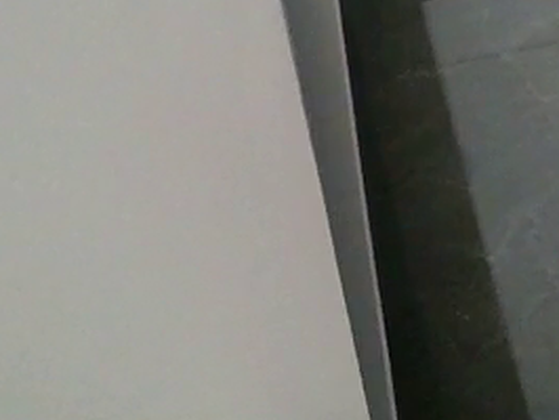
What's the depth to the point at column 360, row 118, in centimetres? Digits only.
16.7
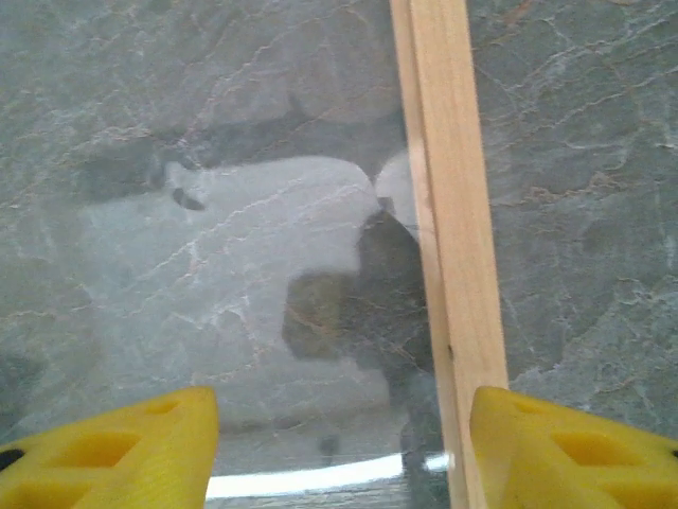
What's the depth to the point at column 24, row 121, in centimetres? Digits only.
18.2
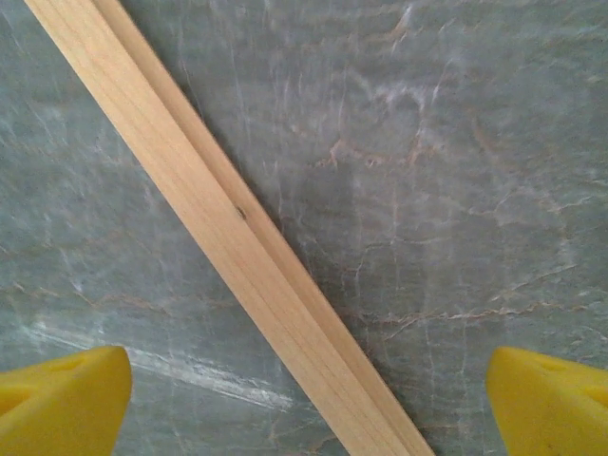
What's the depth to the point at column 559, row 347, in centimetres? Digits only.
15.2
